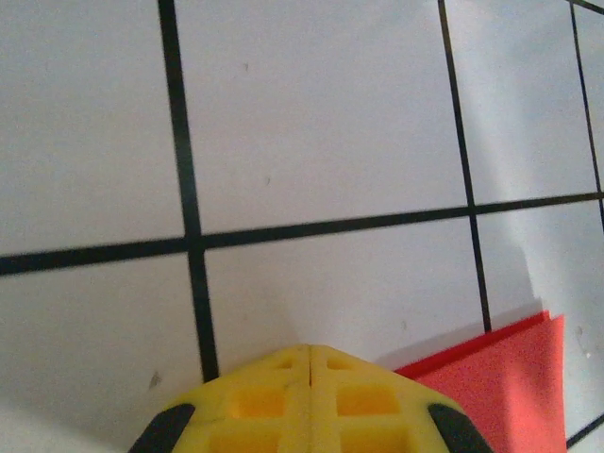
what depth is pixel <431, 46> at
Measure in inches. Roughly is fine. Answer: 5
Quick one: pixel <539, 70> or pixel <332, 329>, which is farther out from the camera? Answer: pixel <539, 70>
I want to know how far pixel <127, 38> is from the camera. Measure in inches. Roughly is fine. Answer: 3
